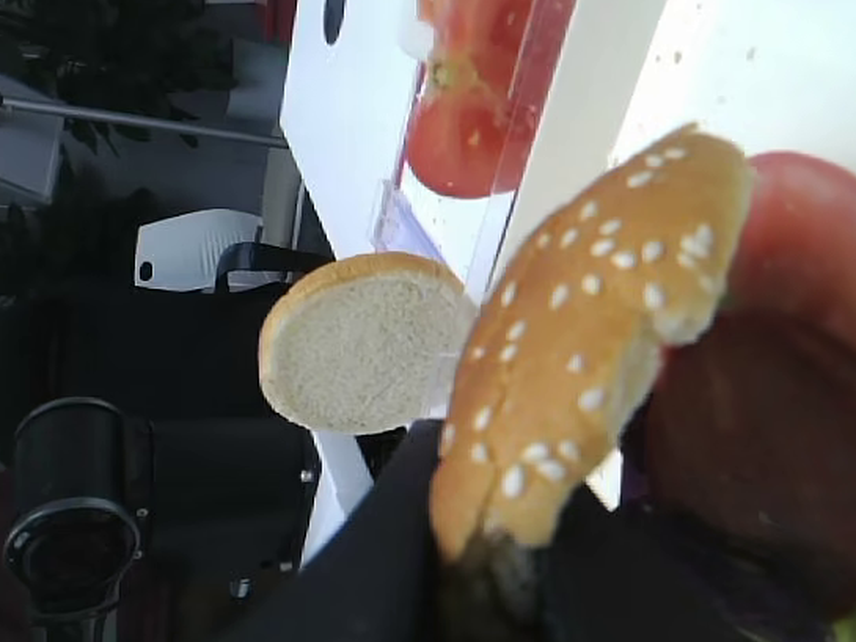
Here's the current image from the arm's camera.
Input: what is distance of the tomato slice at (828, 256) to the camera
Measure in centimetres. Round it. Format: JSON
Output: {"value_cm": 14}
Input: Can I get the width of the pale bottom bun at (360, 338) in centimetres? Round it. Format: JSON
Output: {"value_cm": 7}
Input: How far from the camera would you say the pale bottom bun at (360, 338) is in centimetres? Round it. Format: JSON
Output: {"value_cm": 29}
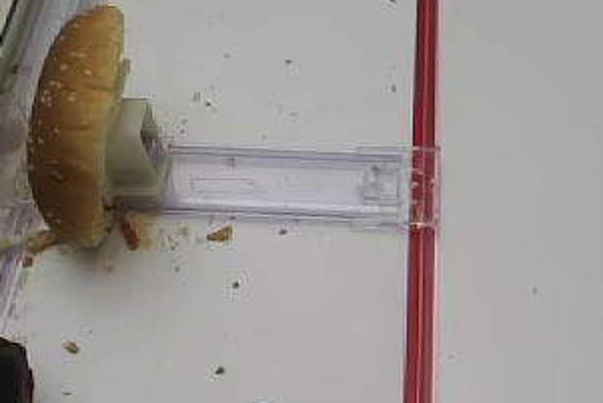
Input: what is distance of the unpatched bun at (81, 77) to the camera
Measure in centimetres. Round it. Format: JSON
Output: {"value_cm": 34}
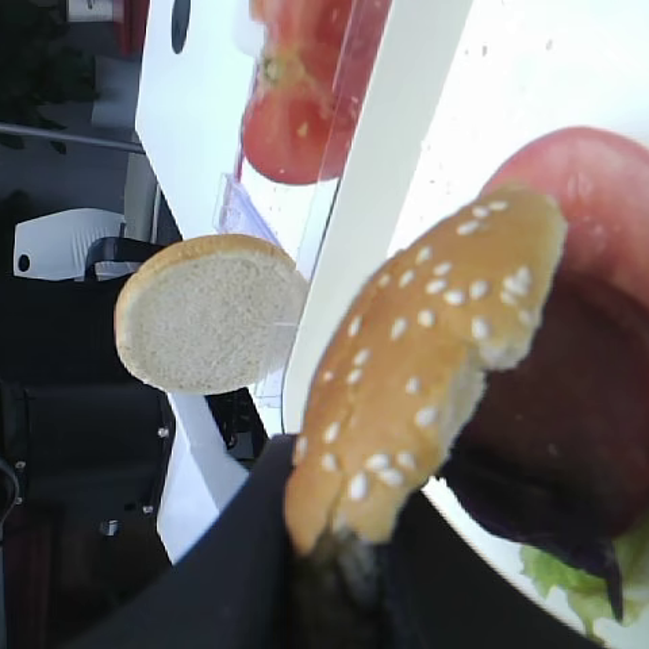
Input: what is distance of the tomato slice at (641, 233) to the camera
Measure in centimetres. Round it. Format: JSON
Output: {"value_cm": 13}
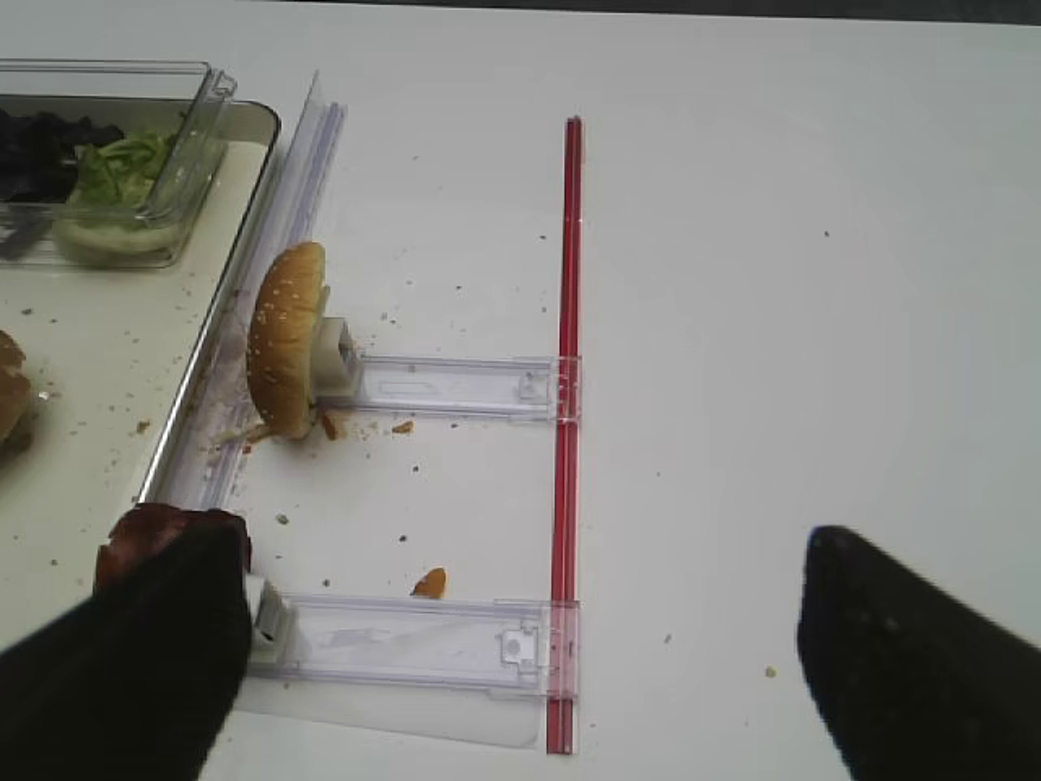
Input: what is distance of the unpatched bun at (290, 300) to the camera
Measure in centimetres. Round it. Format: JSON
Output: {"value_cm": 34}
